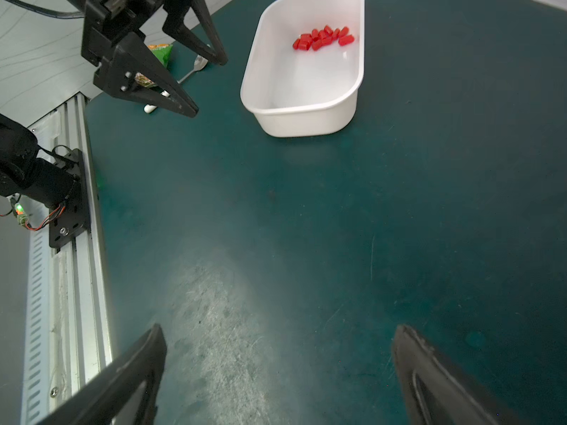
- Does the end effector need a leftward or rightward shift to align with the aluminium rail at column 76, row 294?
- To line up with the aluminium rail at column 76, row 294, the gripper must shift left.
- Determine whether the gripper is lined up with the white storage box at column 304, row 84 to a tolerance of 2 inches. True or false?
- False.
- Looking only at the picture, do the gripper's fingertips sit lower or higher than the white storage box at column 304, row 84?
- In the picture, the gripper's fingertips appear lower than the white storage box at column 304, row 84.
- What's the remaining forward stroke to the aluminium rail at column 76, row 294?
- The gripper's remaining advance to be level with the aluminium rail at column 76, row 294 is 7.8 inches.
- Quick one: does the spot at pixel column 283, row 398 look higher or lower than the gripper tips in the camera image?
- In the camera image, the spot at pixel column 283, row 398 appears lower than the gripper tips.
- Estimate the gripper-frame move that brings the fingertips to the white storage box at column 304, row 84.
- Measured from the fingertips in the end effector's frame, the white storage box at column 304, row 84 lies 1.9 inches right, 3.2 inches up and 15.7 inches forward.
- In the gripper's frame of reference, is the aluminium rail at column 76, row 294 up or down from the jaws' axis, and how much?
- In gripper coordinates, the vertical correction needed to align with the aluminium rail at column 76, row 294 is 7.0 inches down.
